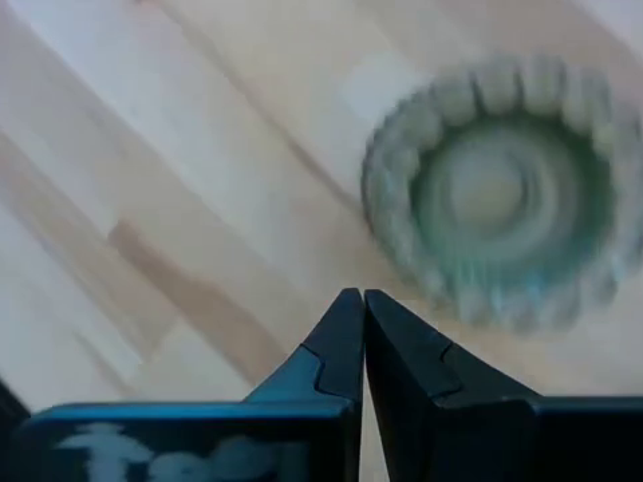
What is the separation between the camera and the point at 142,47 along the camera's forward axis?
0.168m

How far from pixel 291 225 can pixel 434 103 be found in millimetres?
66

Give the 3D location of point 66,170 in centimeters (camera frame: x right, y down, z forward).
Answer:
(-10.9, -3.0, 18.7)

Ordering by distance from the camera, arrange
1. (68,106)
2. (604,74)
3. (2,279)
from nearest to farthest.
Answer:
(604,74), (68,106), (2,279)

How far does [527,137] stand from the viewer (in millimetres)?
137

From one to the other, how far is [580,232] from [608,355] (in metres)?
0.042

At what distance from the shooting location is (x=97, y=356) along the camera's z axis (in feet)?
0.657

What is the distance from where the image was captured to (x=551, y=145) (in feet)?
0.447

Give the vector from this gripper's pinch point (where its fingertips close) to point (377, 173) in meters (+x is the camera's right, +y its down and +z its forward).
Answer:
(0.007, -0.041, 0.041)

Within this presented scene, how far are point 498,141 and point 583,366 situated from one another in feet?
0.263

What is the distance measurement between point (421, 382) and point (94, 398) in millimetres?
191

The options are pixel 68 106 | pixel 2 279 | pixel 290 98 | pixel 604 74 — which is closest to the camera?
pixel 604 74

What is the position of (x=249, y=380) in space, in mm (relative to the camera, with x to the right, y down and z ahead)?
(-29, 57, 180)

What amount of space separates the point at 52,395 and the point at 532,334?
214 mm

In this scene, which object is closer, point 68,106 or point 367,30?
point 367,30

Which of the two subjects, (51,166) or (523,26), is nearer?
(523,26)

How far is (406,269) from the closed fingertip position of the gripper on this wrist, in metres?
0.047

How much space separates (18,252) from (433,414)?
8.35 inches

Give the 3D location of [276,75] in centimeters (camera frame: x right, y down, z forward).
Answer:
(-1.6, -5.9, 15.6)

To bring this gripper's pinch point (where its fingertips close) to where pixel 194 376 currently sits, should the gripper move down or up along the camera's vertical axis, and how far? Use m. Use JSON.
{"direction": "down", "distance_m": 0.040}

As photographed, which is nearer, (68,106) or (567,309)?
(567,309)

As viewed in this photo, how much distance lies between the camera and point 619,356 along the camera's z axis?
0.460 feet

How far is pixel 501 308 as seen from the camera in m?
0.145

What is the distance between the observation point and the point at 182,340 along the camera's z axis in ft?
0.610

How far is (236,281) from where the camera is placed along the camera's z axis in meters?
0.174

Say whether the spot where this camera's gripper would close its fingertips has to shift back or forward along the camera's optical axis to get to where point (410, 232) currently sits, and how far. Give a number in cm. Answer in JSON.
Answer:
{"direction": "forward", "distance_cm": 4.0}

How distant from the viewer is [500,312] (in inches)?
5.71
